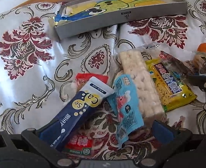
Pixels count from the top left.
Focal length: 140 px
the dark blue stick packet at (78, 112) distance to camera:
18 cm
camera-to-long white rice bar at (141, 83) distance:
19 cm
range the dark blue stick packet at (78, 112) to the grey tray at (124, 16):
24 cm
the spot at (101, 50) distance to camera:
27 cm
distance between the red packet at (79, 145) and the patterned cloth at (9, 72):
21 cm
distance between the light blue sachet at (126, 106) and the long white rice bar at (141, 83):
5 cm
